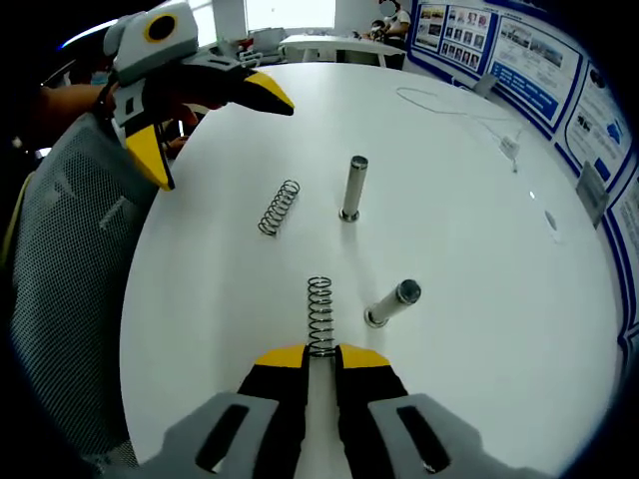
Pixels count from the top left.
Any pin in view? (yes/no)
yes
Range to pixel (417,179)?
I'd say 8.1 inches.
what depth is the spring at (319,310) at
Roughly 5.4 inches.
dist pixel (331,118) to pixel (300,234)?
Just about 8.1 inches.
